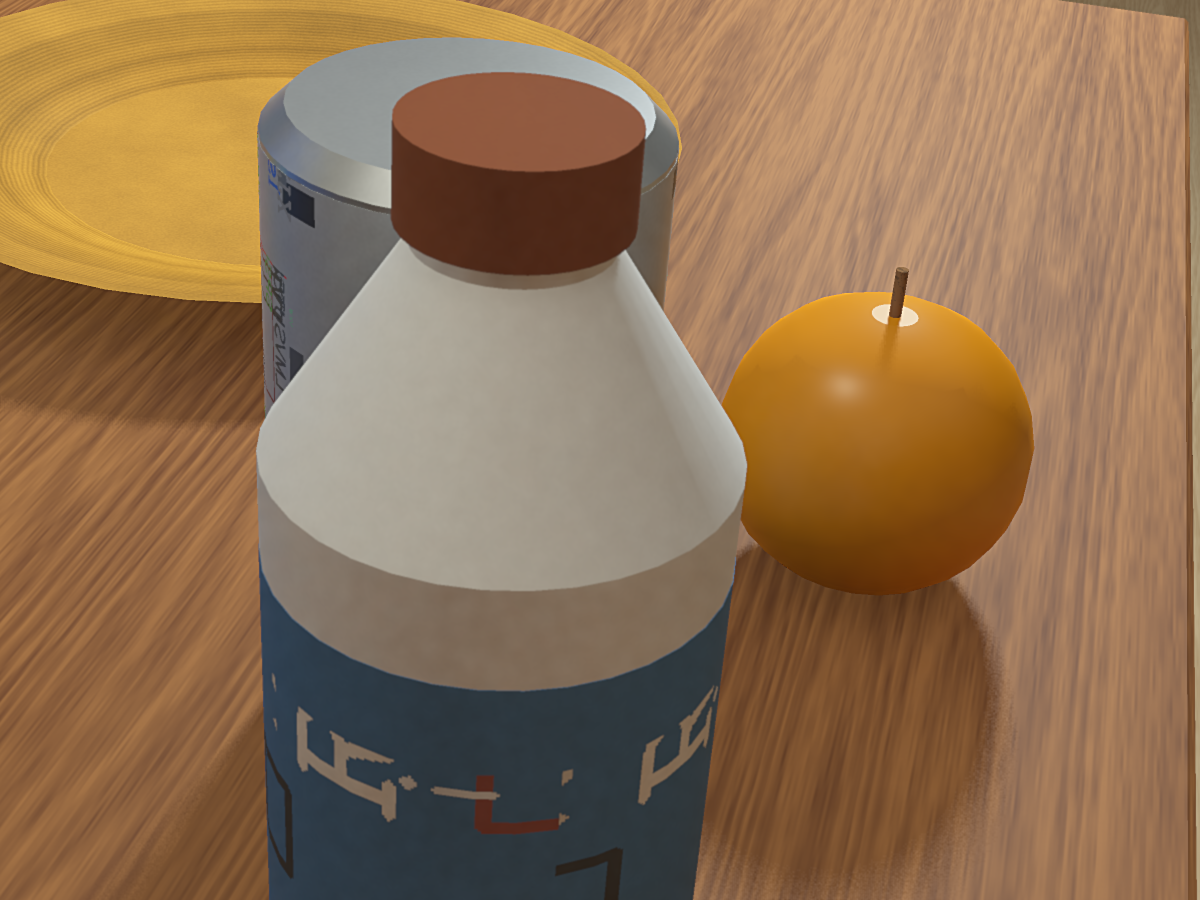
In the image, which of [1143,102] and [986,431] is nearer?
[986,431]

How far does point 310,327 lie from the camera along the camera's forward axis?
299 millimetres

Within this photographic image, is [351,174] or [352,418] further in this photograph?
[351,174]

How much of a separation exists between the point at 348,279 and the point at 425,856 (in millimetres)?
88

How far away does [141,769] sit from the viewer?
35.1 centimetres

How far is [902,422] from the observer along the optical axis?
1.228ft

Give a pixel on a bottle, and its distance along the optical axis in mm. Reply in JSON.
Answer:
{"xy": [497, 533], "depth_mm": 228}

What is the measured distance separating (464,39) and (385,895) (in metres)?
0.147

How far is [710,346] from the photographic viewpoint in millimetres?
499

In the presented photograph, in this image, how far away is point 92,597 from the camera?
0.392 meters

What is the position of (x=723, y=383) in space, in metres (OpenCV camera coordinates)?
(0.030, -0.016, 0.483)

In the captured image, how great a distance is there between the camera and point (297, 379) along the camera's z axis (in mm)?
250

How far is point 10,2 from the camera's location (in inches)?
26.55

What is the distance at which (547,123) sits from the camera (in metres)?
0.230

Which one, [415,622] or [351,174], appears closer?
[415,622]

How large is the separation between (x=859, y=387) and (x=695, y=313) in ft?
0.462

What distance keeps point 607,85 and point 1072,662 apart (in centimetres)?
16.0

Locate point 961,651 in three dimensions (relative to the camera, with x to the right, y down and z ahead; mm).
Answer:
(73, 41, 397)
